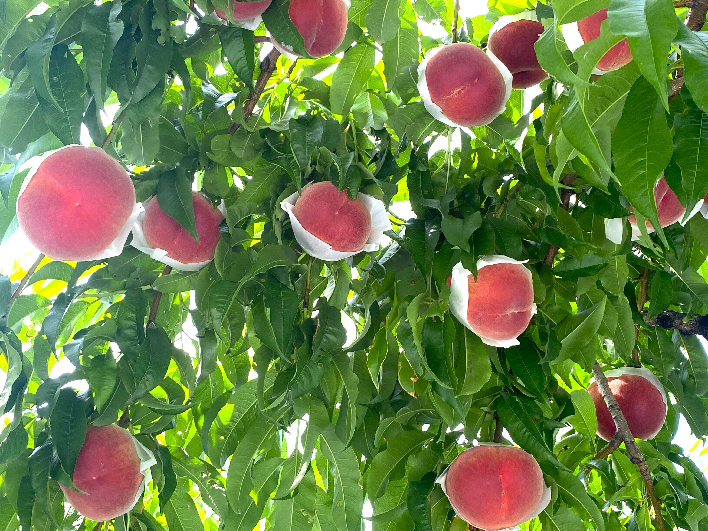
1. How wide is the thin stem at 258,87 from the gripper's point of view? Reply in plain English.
About 10mm.
